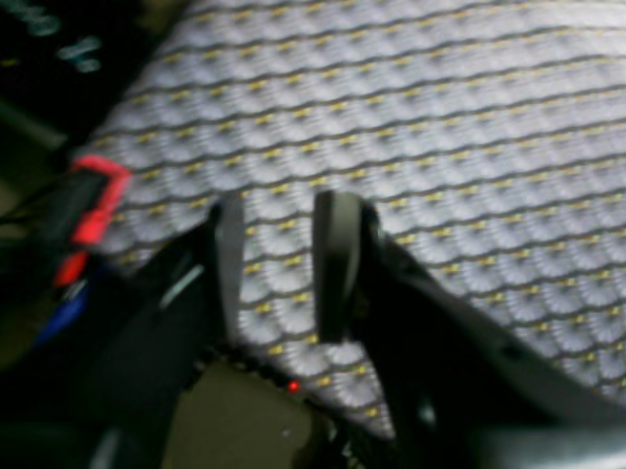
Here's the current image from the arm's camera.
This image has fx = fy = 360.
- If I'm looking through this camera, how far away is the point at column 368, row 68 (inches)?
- 10.9in, roughly.
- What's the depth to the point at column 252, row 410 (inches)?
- I'd say 37.7in.
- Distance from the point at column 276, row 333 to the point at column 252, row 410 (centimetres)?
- It's about 83.9cm.
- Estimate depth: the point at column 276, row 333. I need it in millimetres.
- Depth: 243mm.
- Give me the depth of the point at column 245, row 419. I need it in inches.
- Estimated at 37.5in.
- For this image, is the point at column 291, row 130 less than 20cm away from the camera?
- no
